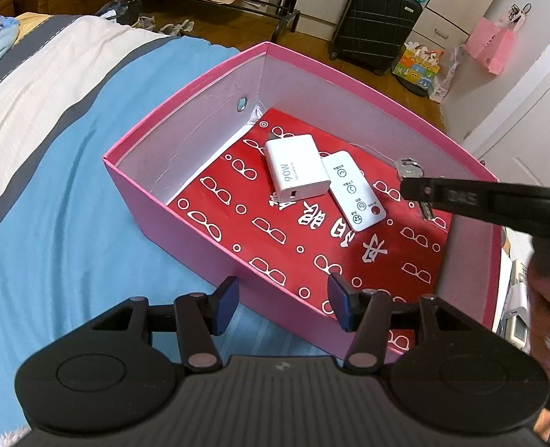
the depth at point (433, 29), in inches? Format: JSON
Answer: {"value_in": 42.5}
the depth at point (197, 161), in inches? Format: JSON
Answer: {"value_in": 10.1}
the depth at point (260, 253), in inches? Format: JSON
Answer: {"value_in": 8.8}
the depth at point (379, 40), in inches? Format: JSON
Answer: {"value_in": 43.4}
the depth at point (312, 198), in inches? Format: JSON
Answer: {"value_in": 10.1}
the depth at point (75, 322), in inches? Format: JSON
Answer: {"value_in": 7.1}
